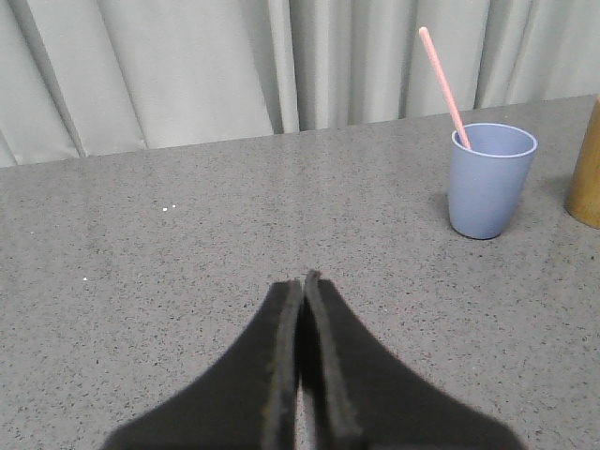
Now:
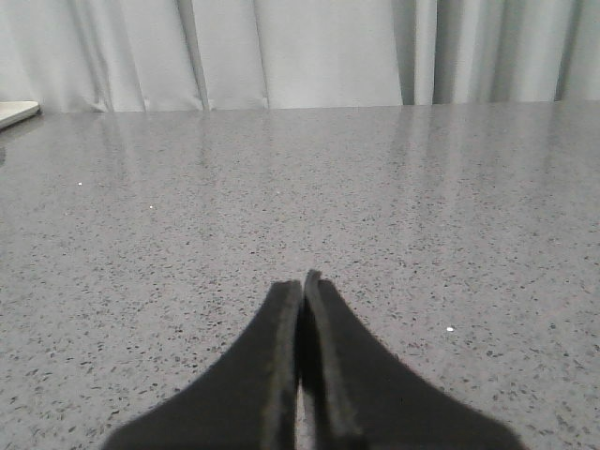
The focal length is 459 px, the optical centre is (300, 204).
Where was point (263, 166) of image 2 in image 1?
[153, 241]
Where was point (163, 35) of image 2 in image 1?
[24, 93]
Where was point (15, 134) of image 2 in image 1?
out of view
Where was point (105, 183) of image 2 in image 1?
[1, 288]
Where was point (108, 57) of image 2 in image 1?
out of view
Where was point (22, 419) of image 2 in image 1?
out of view
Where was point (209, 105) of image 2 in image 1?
[85, 152]
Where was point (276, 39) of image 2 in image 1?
[144, 84]
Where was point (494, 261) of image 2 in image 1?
hidden
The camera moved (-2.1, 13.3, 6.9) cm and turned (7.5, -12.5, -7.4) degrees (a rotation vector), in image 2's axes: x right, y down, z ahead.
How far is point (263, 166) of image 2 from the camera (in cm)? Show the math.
In image 1: (153, 241)
Lens distortion: small
With the camera's turn undone = (153, 241) rotated by (-7.5, 12.5, 7.4) degrees = (249, 287)
Parallax in y = 287 - 166 = 121 px
Pixels from centre = 287 - 204 = 83 px
Depth = (focal length · move down - pixels from centre · move ahead) / parallax = (459 · 13.3 - 83 · 6.9) / 121 = (6104.7 - 572.7) / 121 = 5532 / 121 = 45.7 cm
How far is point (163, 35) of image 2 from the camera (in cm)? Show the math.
In image 1: (24, 93)
Lens distortion: small
With the camera's turn undone = (24, 93) rotated by (-7.5, 12.5, 7.4) degrees = (161, 138)
Parallax in y = 138 - 35 = 103 px
Pixels from centre = 138 - 204 = -66 px
Depth = (focal length · move down - pixels from centre · move ahead) / parallax = (459 · 13.3 - (-66) · 6.9) / 103 = (6104.7 - (-455.4)) / 103 = 6560.1 / 103 = 63.7 cm
